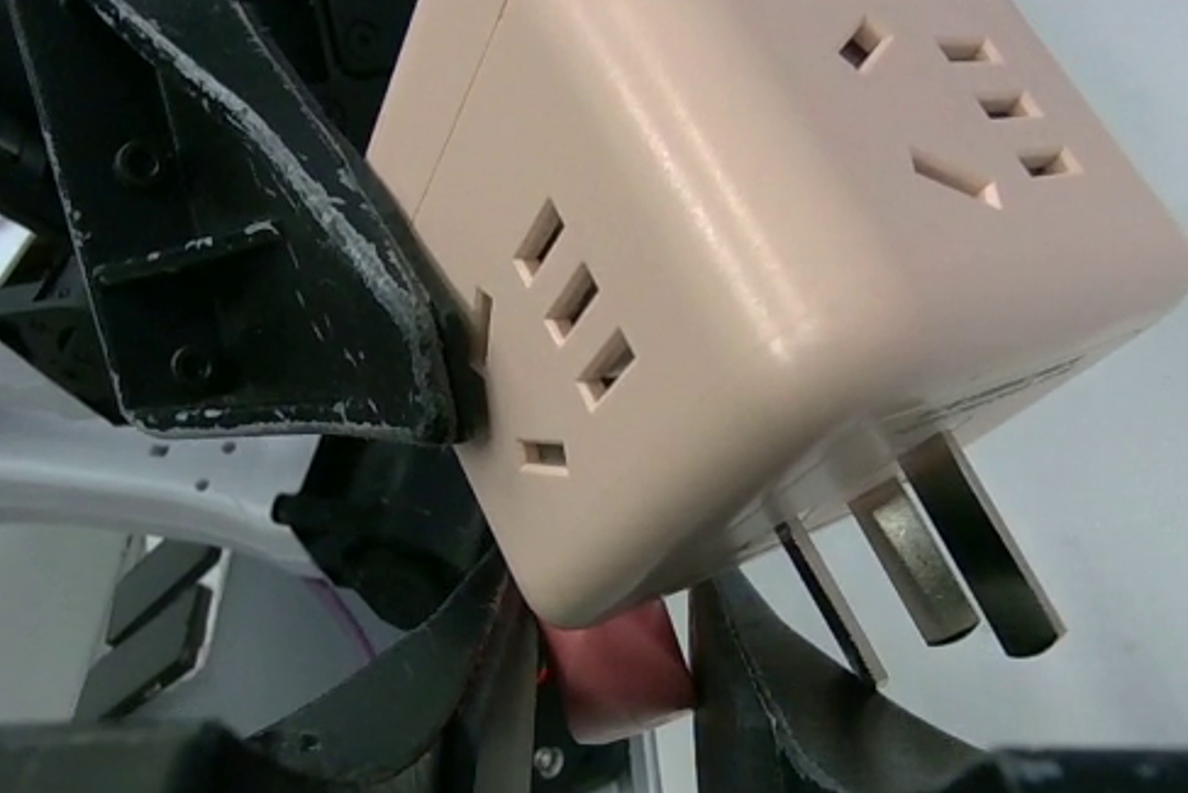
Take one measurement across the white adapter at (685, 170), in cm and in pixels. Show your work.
True span ≈ 5.8 cm
Edges: (448, 279), (1021, 17)
Span in the image = √((1021 − 448)² + (279 − 17)²) = 630 px
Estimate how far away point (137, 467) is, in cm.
38.2
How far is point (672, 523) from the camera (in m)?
0.078
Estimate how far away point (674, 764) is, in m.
0.392
